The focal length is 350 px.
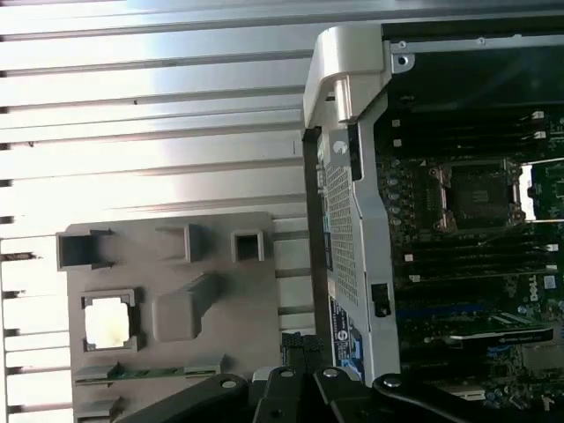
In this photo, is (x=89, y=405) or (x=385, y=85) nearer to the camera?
(x=385, y=85)

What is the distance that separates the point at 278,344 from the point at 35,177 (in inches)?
12.34

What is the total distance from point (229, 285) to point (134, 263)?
10.1cm

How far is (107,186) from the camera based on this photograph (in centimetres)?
37.0

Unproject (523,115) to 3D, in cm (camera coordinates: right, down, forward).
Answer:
(25.6, -10.7, 36.6)

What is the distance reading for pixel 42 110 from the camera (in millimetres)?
373

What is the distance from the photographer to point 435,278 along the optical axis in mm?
358

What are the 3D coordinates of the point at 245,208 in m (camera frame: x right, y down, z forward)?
(-0.039, -0.008, 0.374)

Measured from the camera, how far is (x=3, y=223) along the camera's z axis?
370 millimetres

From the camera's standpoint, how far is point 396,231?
0.361 metres

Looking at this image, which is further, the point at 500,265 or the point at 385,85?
the point at 500,265

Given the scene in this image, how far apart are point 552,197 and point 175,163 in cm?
40.4

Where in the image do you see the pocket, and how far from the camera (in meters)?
(108, 320), 0.344 meters

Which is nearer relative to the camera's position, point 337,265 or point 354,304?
point 354,304

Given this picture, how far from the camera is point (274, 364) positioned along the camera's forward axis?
1.183 ft

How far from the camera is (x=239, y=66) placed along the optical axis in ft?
1.242

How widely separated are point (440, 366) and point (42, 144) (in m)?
0.483

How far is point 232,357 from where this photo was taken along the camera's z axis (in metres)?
0.361
